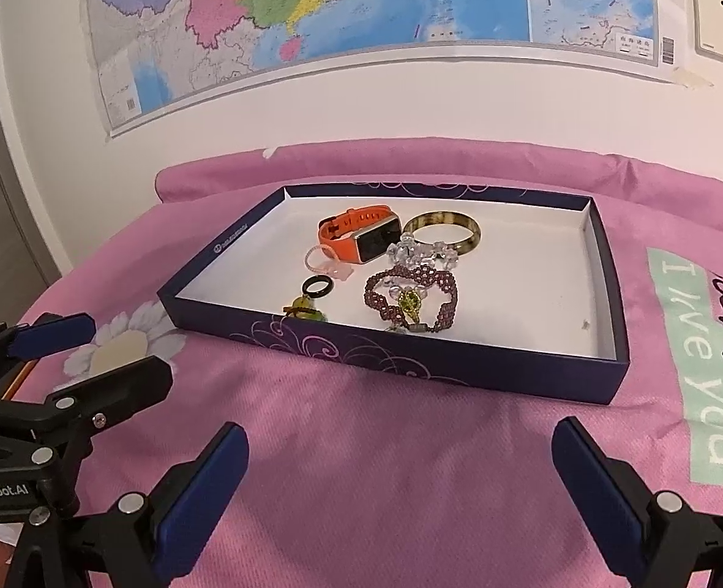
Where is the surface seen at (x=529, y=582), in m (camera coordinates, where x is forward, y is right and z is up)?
(0.096, 0.059, -0.105)

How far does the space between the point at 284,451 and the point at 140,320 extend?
19.7 cm

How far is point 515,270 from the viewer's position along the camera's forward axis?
24.2 centimetres

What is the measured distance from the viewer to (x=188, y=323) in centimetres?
24.7

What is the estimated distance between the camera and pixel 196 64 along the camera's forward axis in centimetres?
44.5

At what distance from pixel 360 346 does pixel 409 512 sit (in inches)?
3.33

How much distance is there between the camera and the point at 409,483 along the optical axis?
0.142 metres

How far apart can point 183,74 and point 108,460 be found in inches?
21.23

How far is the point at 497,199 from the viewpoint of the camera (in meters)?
0.293

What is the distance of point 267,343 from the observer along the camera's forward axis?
0.219 metres

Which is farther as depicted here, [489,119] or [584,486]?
[489,119]

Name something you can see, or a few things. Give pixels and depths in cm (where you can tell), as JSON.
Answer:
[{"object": "shallow dark blue box", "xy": [372, 353], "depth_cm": 18.7}, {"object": "small yellow-green charm", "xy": [308, 313]}, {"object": "orange smartwatch", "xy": [360, 234], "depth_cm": 26.7}, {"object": "pale pink ring", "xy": [326, 264]}, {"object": "purple beaded bracelet", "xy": [412, 298]}, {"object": "clear bead bracelet", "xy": [427, 253]}]

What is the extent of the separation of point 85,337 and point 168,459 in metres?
0.088

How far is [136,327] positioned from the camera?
0.273m

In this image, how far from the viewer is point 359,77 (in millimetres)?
382

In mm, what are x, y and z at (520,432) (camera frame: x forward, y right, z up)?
(149, 70, -62)

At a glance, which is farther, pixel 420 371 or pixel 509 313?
pixel 509 313

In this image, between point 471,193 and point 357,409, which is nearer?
point 357,409
